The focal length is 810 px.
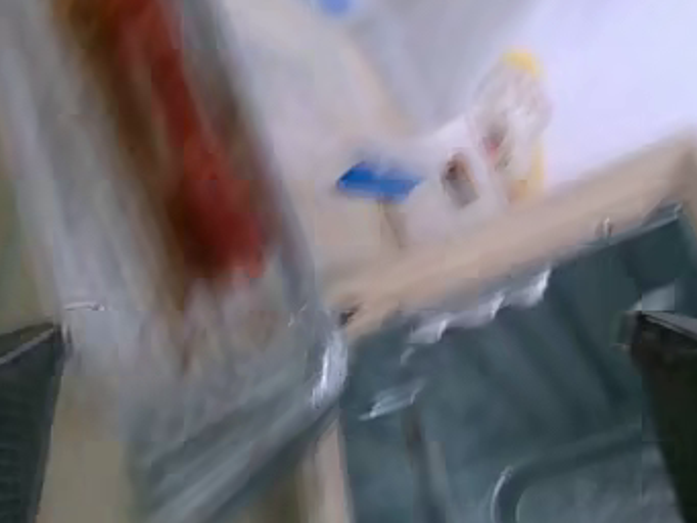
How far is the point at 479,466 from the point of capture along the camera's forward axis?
401 millimetres

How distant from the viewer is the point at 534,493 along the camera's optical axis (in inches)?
15.45

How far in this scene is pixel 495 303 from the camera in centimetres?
31.7

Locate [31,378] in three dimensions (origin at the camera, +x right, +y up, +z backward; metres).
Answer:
(-0.035, -0.013, -0.087)

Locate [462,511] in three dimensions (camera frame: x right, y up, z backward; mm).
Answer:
(57, -125, -404)

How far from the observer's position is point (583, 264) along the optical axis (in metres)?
0.303

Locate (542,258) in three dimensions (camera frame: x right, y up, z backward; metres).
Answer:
(0.071, 0.001, -0.302)

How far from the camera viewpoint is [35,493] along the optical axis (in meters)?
0.090

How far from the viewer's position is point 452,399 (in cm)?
37.0

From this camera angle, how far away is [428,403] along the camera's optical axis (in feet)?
1.210

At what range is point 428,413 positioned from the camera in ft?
1.230

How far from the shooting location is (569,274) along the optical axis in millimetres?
307
